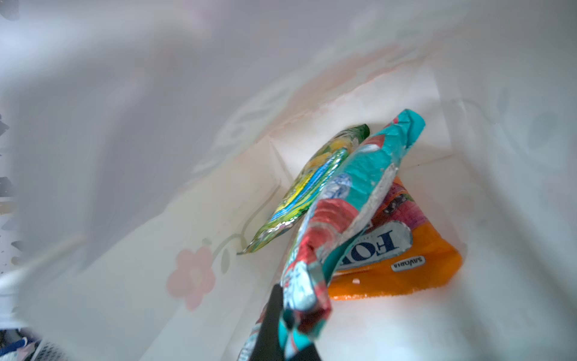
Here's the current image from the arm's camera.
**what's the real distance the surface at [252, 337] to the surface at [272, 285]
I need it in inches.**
~5.7 inches

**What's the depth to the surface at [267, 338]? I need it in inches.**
~2.5 inches

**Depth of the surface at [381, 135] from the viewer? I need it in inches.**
~5.2 inches

